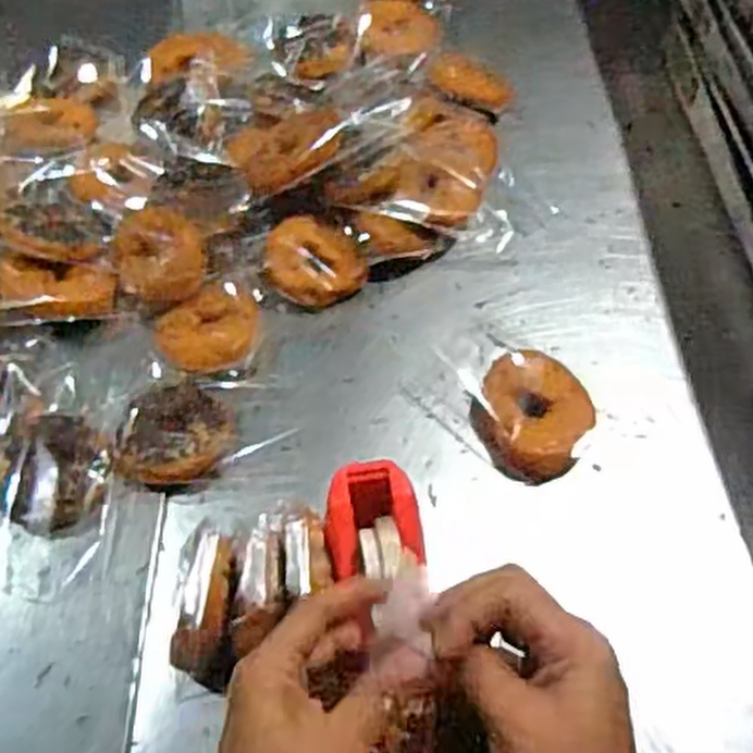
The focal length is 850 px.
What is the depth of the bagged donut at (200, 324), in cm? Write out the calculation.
Endpoints: (152, 329), (260, 329)
Real size ~ 10.1 cm
Apparent size = 260 - 152 = 108 px
Distance from the camera = focal length * real size / apparent size = 850 * 10.1 / 108 = 79.5 cm
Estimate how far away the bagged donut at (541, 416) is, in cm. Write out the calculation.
Endpoints: (534, 349), (534, 484)
Real size ~ 11.6 cm
Apparent size = 484 - 349 = 135 px
Distance from the camera = focal length * real size / apparent size = 850 * 11.6 / 135 = 73.0 cm
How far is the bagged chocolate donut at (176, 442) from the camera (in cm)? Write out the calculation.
Endpoints: (116, 434), (237, 434)
Real size ~ 10.7 cm
Apparent size = 237 - 116 = 121 px
Distance from the camera = focal length * real size / apparent size = 850 * 10.7 / 121 = 75.2 cm
